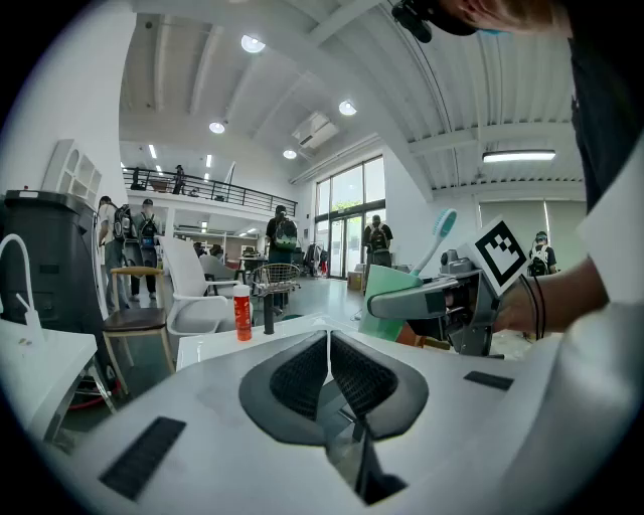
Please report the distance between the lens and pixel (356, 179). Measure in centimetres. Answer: 511.5 centimetres
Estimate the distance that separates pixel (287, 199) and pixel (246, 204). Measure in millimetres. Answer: 1781 millimetres
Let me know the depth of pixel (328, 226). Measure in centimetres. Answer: 585.2 centimetres
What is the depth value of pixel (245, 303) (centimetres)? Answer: 49.9 centimetres
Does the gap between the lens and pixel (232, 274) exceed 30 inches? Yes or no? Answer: Yes
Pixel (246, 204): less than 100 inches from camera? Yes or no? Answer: No
